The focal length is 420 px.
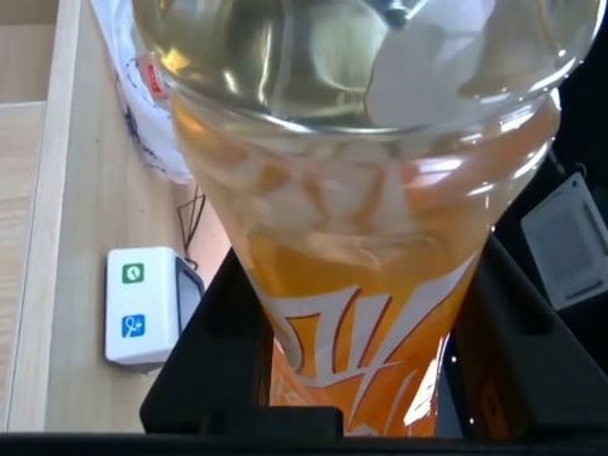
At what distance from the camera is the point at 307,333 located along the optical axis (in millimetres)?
87

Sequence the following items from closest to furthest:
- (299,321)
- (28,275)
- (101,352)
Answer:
(299,321) < (28,275) < (101,352)

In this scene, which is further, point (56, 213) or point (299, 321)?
point (56, 213)

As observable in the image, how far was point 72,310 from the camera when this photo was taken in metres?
0.307

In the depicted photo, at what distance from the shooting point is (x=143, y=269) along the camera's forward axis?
36.9cm

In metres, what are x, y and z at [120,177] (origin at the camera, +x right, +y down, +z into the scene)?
(-0.195, -0.054, 0.459)

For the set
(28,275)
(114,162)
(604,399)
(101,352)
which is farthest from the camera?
(114,162)

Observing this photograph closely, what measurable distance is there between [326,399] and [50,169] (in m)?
0.311

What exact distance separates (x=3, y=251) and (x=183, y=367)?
287 mm

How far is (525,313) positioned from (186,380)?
0.065 meters

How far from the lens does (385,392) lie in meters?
0.097

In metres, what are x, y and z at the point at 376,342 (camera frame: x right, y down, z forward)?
(0.016, 0.024, 0.088)

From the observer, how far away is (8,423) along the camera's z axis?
0.812ft

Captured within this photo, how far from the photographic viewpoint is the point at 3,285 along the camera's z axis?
0.285 meters

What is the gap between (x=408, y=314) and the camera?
8.4 centimetres

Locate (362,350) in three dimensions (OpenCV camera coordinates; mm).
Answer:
(13, 26, 89)

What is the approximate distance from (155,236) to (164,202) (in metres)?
0.102

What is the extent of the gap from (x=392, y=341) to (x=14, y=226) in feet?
1.020

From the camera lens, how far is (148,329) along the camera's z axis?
348 mm

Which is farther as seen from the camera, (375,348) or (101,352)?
(101,352)

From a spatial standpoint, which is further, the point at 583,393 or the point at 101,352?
the point at 101,352

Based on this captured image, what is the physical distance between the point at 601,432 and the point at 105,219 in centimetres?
40.9

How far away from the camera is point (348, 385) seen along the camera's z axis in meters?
0.095
